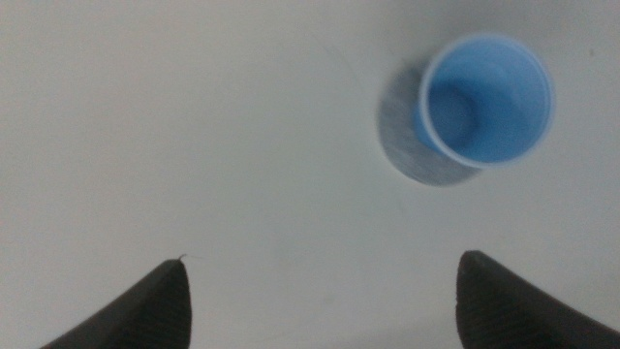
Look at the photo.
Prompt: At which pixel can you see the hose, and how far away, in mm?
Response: no hose visible

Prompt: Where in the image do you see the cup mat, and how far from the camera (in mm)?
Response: x=409, y=144, 312 mm

